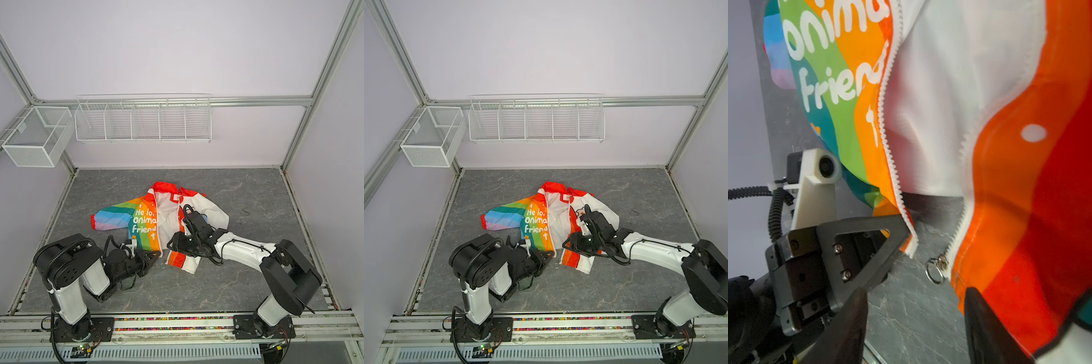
From the look of it, the slider at [943, 261] is 6.5 inches from the camera.
To center on the slider at [943, 261], the arm must translate right.
